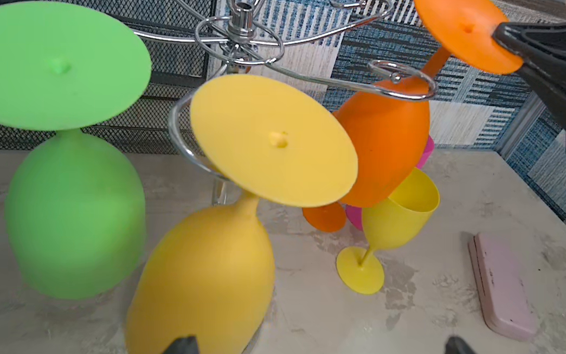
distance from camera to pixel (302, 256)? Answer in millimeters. 535 mm
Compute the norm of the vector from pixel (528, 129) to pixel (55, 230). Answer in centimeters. 98.9 cm
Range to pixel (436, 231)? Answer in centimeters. 63.6 cm
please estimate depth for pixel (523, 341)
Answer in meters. 0.515 m
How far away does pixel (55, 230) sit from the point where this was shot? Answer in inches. 8.4 in
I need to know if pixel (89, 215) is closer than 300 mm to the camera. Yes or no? Yes
